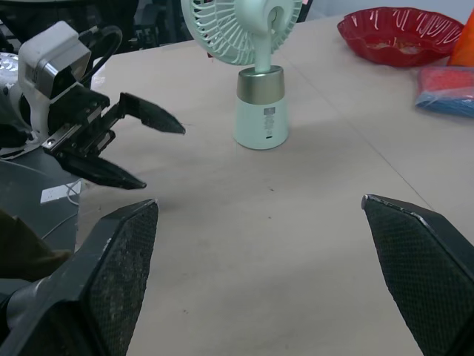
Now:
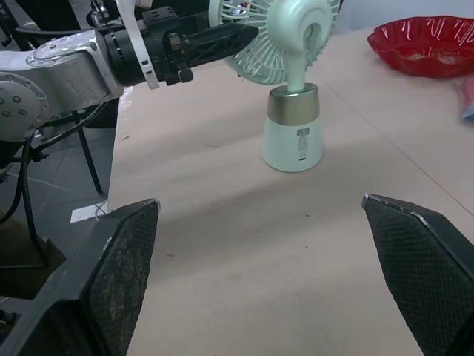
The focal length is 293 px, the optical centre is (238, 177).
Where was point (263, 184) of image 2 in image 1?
[231, 160]
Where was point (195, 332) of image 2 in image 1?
[164, 291]
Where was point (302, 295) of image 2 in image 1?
[262, 258]
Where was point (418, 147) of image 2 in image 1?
[375, 129]
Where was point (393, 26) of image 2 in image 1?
[362, 14]
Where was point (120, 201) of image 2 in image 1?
hidden
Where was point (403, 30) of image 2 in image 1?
[371, 19]
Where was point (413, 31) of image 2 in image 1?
[380, 21]
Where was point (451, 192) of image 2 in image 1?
[398, 169]
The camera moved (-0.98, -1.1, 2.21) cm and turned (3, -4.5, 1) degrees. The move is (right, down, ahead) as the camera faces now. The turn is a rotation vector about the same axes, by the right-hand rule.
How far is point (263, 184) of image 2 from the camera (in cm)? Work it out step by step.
Match in image 1: (231, 160)
Lens distortion: small
With the camera's turn undone = (231, 160) rotated by (-3, 4.5, -1) degrees = (254, 175)
Parallax in x = 254 - 263 = -9 px, too small to triangulate
Depth ≈ 35.8 cm
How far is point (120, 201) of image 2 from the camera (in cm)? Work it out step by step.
Match in image 1: hidden, so can't triangulate
Depth ≈ 36.6 cm
